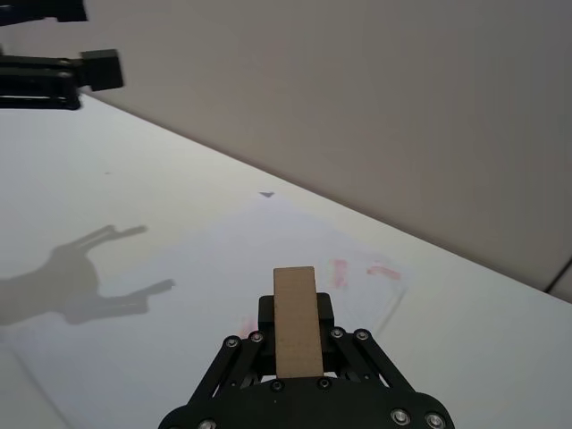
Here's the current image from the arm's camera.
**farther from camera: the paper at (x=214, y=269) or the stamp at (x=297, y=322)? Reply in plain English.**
Depth comparison of the paper at (x=214, y=269) and the stamp at (x=297, y=322): the farther is the paper.

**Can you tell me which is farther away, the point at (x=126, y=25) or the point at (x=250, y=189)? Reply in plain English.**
Checking the point at (x=126, y=25) against the point at (x=250, y=189), the farther from the camera turns out to be the point at (x=126, y=25).

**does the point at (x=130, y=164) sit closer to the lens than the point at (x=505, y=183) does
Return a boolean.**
False

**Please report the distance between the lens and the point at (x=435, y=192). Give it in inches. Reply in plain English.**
In camera coordinates, the point at (x=435, y=192) has a depth of 16.5 in.

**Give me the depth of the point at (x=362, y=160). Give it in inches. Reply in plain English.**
The point at (x=362, y=160) is at a depth of 17.7 in.

